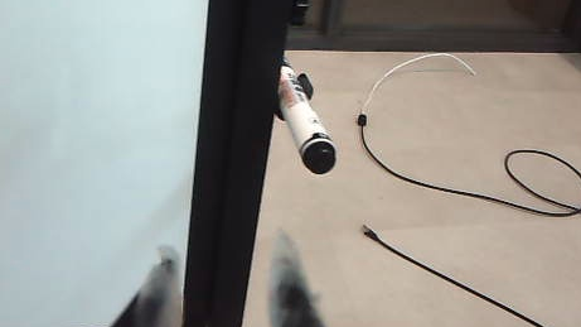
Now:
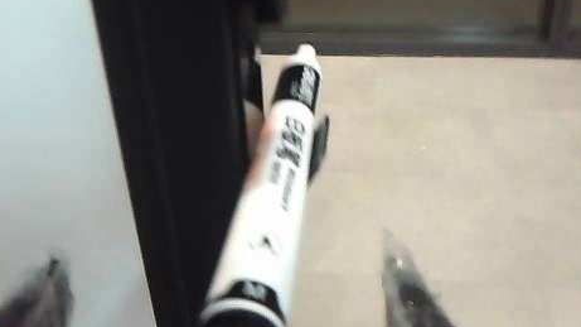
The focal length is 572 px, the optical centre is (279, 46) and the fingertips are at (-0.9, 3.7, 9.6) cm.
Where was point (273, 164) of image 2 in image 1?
[296, 93]
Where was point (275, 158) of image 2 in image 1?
[295, 91]
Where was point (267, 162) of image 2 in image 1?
[293, 93]
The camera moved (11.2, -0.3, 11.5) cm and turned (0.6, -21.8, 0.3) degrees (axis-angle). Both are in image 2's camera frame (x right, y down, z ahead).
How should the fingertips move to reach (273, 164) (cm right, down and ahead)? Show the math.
Match in image 1: (296, 93)
Lens distortion: small
Without the rotation = (296, 93) rotated by (-0.6, 21.8, -0.3) degrees = (528, 103)
Disparity in x = 528 − 273 = 255 px
Pixels from centre = 528 − 279 = 249 px
Depth = (focal length × move right − pixels from centre × move ahead) / disparity = (572 × 11.2 − 249 × 11.5) / 255 = (6406.4 − 2863.5) / 255 = 3542.9 / 255 = 13.9 cm
Right of the camera = (x − centre x) × depth / focal length = (273 − 279) × 13.9 / 572 = -0.1 cm
Down from the camera = (y − centre y) × depth / focal length = (164 − 46) × 13.9 / 572 = 2.9 cm
From the fingertips = (right, down, depth) − fingertips = (-0.1, 2.9, 13.9) − (-0.9, 3.7, 9.6) = (0.8, -0.8, 4.3) cm
Is that point where the fingertips would close? no
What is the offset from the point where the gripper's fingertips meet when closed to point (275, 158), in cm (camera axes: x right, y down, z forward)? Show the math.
Match in image 1: (295, 91)
Lens distortion: small
Without the rotation = (295, 91) rotated by (-0.6, 21.8, -0.3) degrees = (527, 101)
Disparity in x = 527 − 275 = 252 px
Pixels from centre = 527 − 279 = 248 px
Depth = (focal length × move right − pixels from centre × move ahead) / disparity = (572 × 11.2 − 248 × 11.5) / 252 = (6406.4 − 2852) / 252 = 3554.4 / 252 = 14.1 cm
Right of the camera = (x − centre x) × depth / focal length = (275 − 279) × 14.1 / 572 = -0.1 cm
Down from the camera = (y − centre y) × depth / focal length = (158 − 46) × 14.1 / 572 = 2.8 cm
From the fingertips = (right, down, depth) − fingertips = (-0.1, 2.8, 14.1) − (-0.9, 3.7, 9.6) = (0.8, -0.9, 4.5) cm
Is that point where the fingertips would close? no
